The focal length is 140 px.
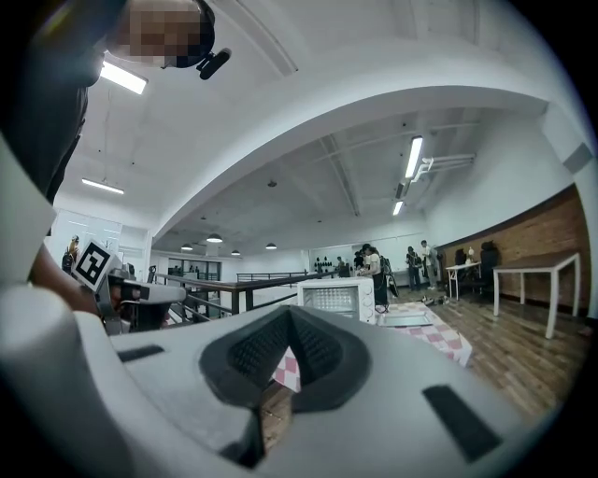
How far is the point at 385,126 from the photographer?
6.341 feet

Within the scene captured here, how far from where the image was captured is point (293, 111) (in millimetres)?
1002

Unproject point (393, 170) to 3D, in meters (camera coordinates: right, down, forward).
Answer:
(2.751, -1.841, 3.112)

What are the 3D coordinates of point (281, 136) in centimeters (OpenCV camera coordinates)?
(-8.4, -85.1, 103.0)

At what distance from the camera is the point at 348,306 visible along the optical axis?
0.91 metres

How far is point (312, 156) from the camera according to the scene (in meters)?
2.89

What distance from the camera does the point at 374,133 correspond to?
6.995ft

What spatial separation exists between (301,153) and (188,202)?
2408mm

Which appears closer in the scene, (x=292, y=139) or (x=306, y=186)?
(x=292, y=139)

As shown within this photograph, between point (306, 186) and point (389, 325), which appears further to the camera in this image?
point (306, 186)

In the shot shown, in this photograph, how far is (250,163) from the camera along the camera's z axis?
132.4 centimetres

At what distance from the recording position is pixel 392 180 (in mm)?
3564

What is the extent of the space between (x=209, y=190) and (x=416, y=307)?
8.270ft

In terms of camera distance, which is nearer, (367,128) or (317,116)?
(317,116)

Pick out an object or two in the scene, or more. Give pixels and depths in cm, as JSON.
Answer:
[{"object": "oven", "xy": [337, 300], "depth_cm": 94.8}]

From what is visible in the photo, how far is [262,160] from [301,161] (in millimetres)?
2084

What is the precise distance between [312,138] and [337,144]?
1889 millimetres

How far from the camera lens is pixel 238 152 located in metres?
1.32
